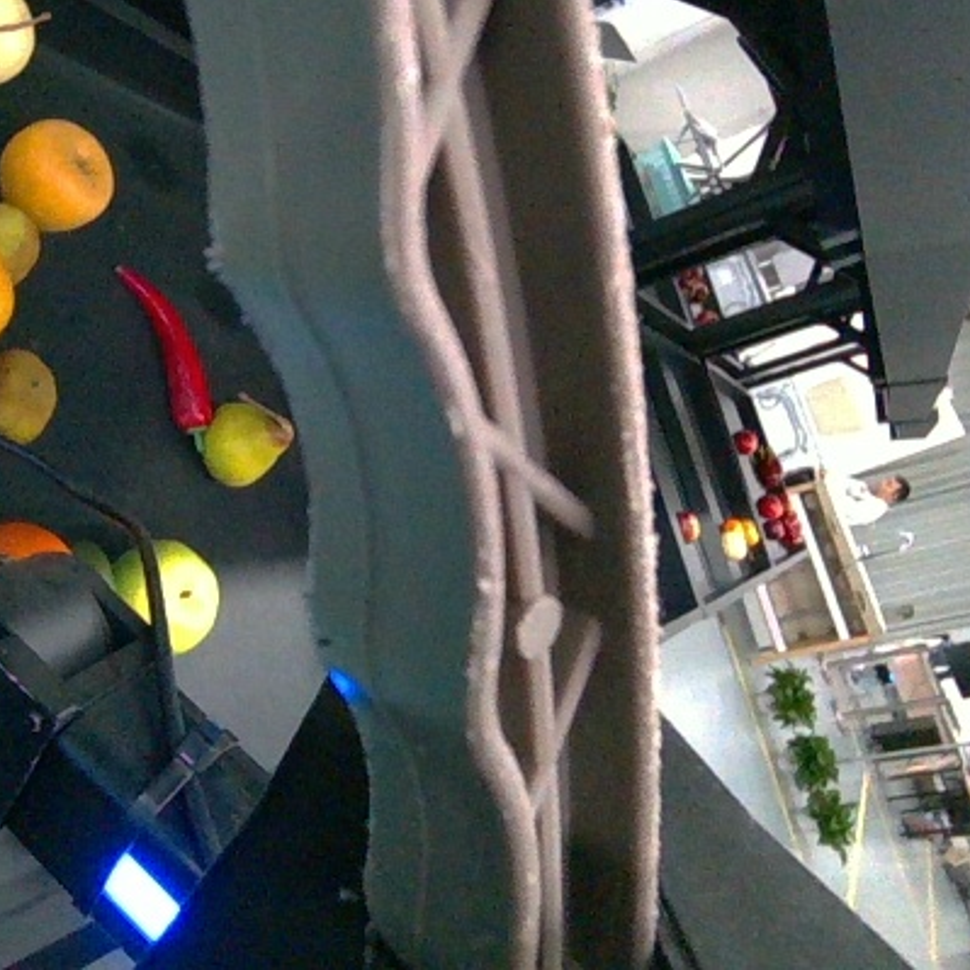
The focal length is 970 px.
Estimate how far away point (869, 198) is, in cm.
60.3
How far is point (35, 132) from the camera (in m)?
0.70
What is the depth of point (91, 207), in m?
0.72
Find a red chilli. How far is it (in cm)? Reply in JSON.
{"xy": [173, 351], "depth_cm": 79.9}
